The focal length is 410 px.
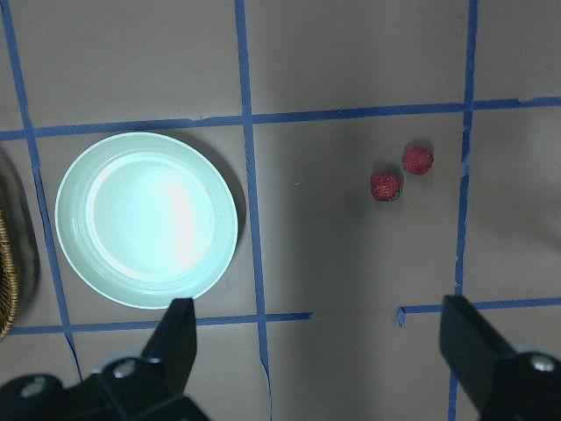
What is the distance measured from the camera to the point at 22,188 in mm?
462

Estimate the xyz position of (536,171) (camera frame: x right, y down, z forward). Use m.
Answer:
(0.282, -0.042, 0.462)

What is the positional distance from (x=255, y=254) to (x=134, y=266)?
141mm

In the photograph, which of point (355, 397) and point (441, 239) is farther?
point (355, 397)

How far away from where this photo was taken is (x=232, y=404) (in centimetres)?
53.2

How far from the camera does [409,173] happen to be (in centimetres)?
46.1

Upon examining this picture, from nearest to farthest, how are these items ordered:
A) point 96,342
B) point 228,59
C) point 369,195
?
point 228,59
point 369,195
point 96,342

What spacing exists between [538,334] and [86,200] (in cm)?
56.5

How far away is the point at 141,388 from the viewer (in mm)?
94

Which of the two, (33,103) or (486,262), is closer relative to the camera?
(33,103)

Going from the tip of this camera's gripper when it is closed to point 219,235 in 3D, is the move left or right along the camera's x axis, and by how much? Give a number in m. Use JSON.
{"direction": "left", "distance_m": 0.088}

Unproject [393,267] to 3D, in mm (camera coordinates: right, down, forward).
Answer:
(126, 71, 489)

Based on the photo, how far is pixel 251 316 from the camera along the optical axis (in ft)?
1.647

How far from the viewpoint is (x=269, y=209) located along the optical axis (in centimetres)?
47.0

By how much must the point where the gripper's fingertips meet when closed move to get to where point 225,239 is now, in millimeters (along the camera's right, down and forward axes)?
(-81, -3, 305)

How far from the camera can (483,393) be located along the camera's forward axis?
0.373ft

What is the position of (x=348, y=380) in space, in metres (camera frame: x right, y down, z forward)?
(0.078, 0.220, 0.525)

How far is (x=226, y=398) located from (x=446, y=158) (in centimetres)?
40.2

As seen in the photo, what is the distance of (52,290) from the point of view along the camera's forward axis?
0.491 meters

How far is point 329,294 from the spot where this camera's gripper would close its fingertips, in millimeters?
345

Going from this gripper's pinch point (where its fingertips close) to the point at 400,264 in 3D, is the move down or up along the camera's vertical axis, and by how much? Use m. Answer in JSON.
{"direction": "down", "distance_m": 0.028}

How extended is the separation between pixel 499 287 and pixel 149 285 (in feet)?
1.372

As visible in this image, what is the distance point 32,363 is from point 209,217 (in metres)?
0.302

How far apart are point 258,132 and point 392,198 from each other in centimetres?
16.2

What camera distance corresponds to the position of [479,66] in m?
0.434

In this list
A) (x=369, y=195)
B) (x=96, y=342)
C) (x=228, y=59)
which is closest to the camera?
(x=228, y=59)
